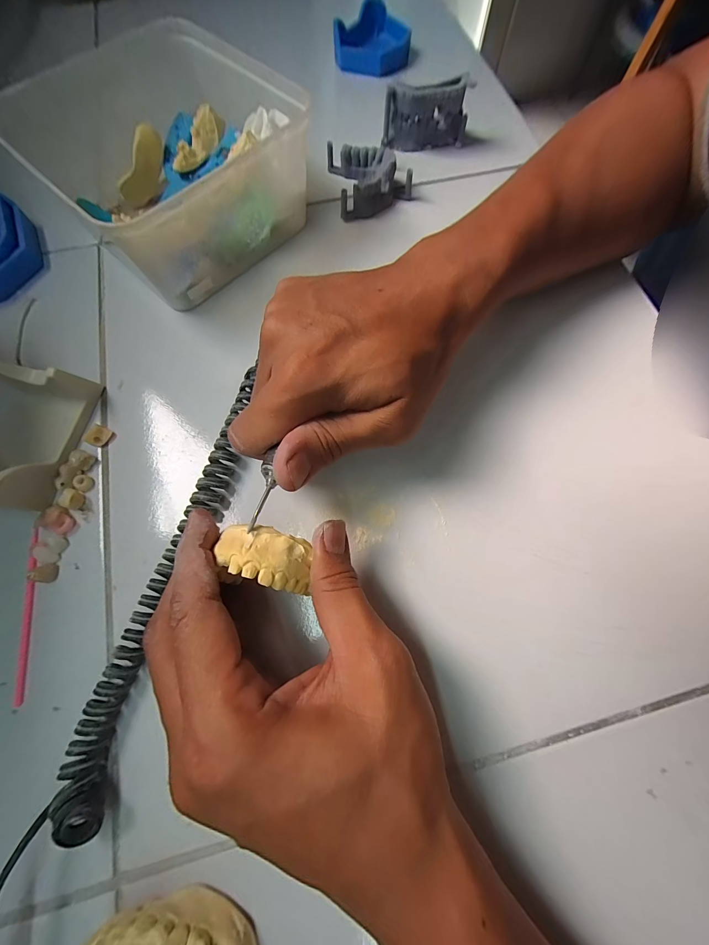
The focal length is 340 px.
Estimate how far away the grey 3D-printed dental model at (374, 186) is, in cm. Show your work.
Endpoints: (327, 170), (412, 170)
Real size ≈ 7.0 cm
Size in the image = 412 - 327 = 85 px
Depth = focal length · real size / size in the image = 340 · 7.0 / 85 = 28.0 cm
